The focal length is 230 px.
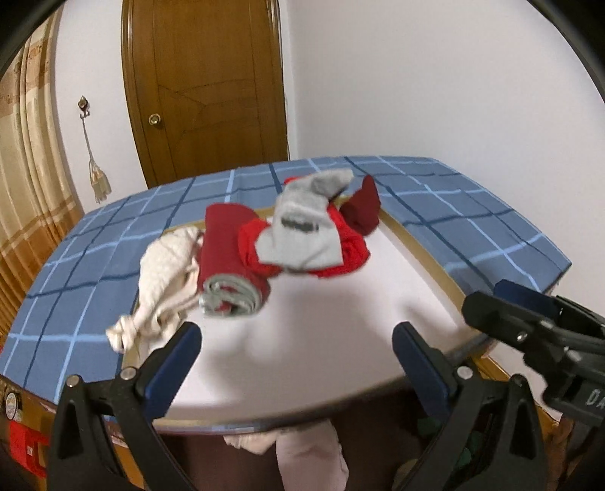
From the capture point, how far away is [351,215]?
0.809 ft

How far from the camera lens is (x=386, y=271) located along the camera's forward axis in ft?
0.695

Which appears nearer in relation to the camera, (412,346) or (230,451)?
(412,346)

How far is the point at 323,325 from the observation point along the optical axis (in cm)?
17.3

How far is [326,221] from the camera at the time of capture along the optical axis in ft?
0.583

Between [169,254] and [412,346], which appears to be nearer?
[412,346]

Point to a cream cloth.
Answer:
(166, 264)

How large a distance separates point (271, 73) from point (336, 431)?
132.1 cm

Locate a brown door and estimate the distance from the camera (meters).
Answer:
[212, 87], 0.801 meters

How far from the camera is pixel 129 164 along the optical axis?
795mm

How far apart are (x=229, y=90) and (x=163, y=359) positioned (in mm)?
1174

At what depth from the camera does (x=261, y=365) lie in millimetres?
150

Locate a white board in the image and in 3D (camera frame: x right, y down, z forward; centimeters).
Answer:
[303, 340], at (0.5, 6.1, 16.4)

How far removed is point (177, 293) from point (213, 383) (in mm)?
76

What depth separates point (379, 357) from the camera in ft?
0.483

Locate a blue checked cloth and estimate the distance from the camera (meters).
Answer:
(454, 212), 0.300 meters

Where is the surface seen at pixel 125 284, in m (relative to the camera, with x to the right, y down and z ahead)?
(-0.197, 0.031, 0.215)

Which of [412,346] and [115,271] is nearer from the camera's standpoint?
[412,346]

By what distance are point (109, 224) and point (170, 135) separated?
28.68 inches

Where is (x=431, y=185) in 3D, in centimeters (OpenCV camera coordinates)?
(26.2, -14.2, 37.8)

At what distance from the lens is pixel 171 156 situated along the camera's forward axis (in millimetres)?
901
